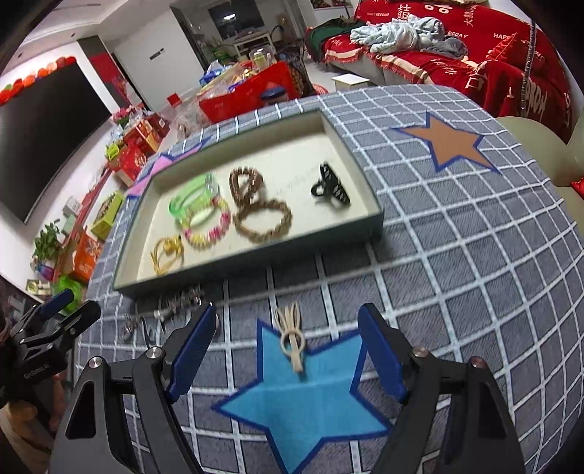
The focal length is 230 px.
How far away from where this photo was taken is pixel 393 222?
184 millimetres

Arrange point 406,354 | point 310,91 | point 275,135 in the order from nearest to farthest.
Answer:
1. point 406,354
2. point 275,135
3. point 310,91

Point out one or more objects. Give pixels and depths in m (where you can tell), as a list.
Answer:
- brown bead bracelet (263, 218)
- cream hair tie (292, 337)
- green bangle (193, 198)
- pink-and-yellow bracelet (212, 234)
- gold chain (166, 255)
- table (474, 255): 0.142 m

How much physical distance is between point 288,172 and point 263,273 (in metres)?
0.130

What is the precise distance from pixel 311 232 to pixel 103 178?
2292 millimetres

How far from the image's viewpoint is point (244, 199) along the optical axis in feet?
0.749

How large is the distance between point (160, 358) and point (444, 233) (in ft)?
0.707

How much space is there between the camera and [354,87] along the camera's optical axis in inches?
48.89

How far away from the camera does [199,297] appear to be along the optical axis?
199 millimetres

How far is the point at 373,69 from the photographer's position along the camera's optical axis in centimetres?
109.4

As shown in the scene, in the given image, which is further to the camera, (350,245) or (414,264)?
(350,245)

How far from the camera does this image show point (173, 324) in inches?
7.62

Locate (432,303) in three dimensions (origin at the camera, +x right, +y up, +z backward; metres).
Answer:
(0.109, -0.041, -0.138)

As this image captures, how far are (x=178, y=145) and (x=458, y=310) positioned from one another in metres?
0.558

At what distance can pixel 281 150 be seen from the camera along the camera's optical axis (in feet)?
0.930

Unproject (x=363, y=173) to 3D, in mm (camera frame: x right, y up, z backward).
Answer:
(67, 66, -179)

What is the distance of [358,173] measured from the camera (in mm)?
194

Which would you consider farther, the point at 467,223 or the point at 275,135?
the point at 275,135
